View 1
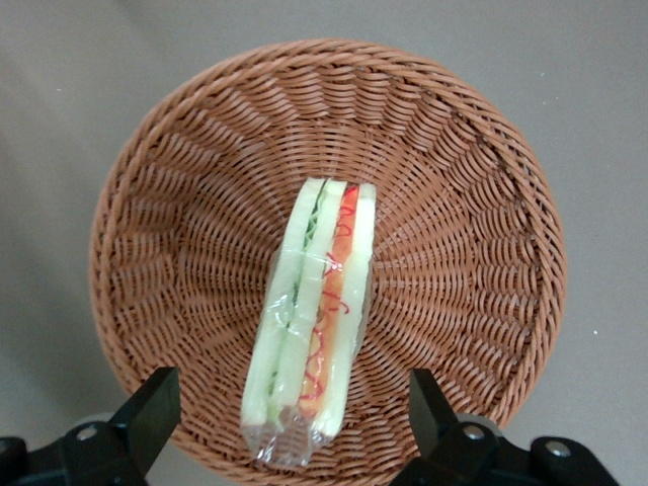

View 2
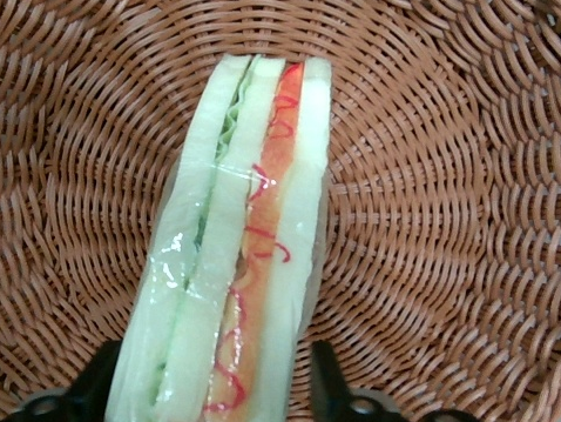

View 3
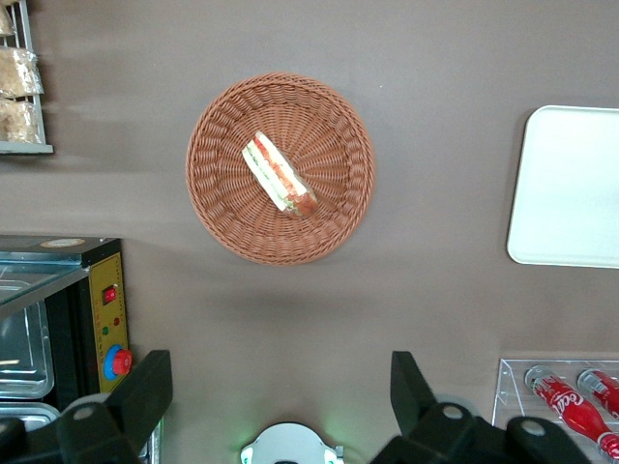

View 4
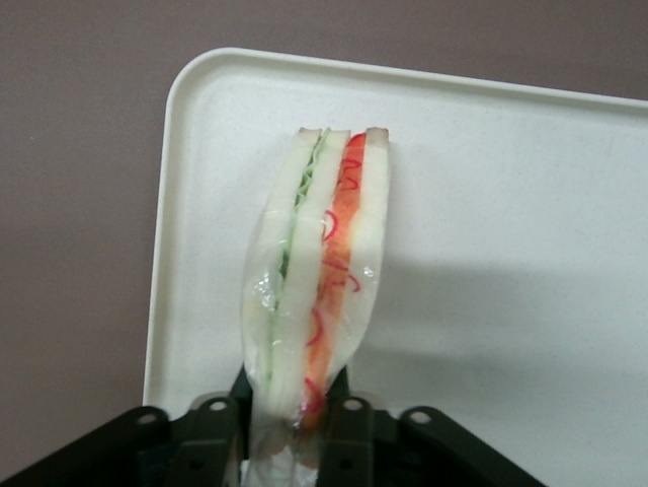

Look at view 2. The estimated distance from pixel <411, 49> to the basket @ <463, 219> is 3.1 in.
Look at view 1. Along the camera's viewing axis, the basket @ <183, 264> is 11.3 in out.
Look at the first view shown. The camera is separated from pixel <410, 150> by 10.6 in.
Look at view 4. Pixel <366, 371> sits 8.8 in from the camera.
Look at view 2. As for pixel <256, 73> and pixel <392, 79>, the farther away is pixel <392, 79>.
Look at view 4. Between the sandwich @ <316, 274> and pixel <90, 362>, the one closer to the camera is the sandwich @ <316, 274>.
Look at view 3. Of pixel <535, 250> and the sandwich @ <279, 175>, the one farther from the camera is pixel <535, 250>.
